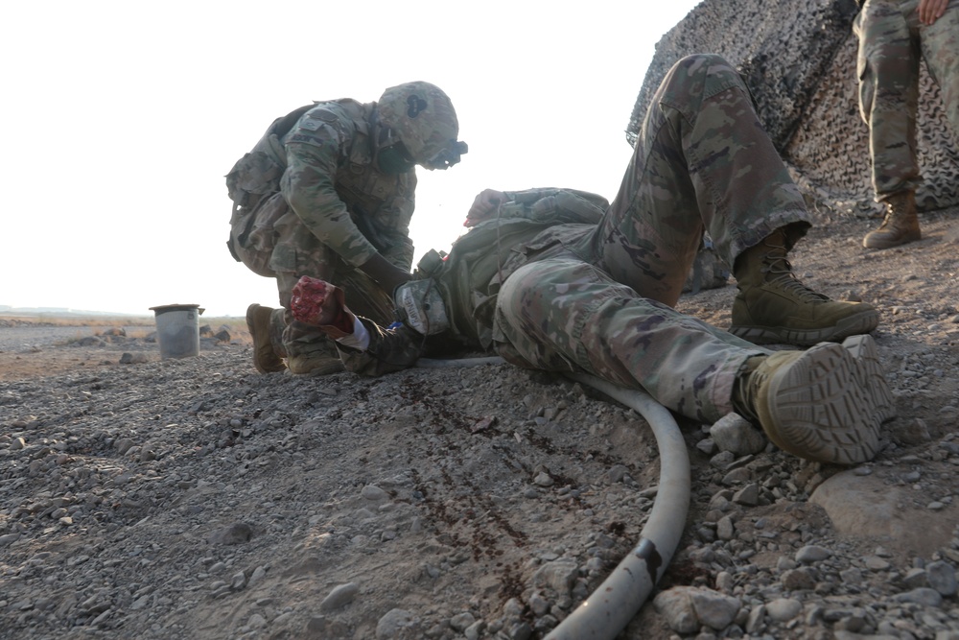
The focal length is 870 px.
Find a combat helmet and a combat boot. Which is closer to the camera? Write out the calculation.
Combat helmet: pixel (422, 124), depth ≈ 273.3 cm
Combat boot: pixel (787, 301), depth ≈ 171.7 cm
Depths: 171.7 < 273.3
Closer: combat boot
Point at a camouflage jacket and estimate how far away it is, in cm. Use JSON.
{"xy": [483, 274], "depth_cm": 205.7}
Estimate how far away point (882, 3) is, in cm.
275.3
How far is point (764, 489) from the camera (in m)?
1.275
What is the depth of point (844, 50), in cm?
389.6
